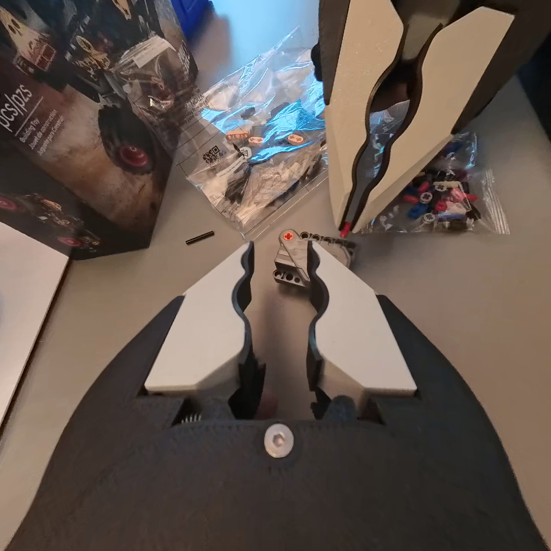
1. Please tell me the depth of the point at x=477, y=164 as seen from the camera. I need it in millimeters.
181
2. What's the distance to the point at x=101, y=98 from the camera position, in millimeters?
166
3. Estimate the distance that separates the point at x=321, y=186 and the point at x=477, y=164. I need it in millimeters.
118
4. farther from camera: the point at x=168, y=81 or the point at x=14, y=29?
point at x=168, y=81
5. How far is the point at x=190, y=100 from me, looking through this camera, in millimeters?
188
6. How far away does the point at x=321, y=186 sit from the point where this was shot, in millimeters?
202
7. Straight-line distance, the point at x=190, y=100 to the point at x=373, y=176, in millimeters?
154
8. How far off is the point at x=373, y=176 from whoever took this picture, in millimeters?
189
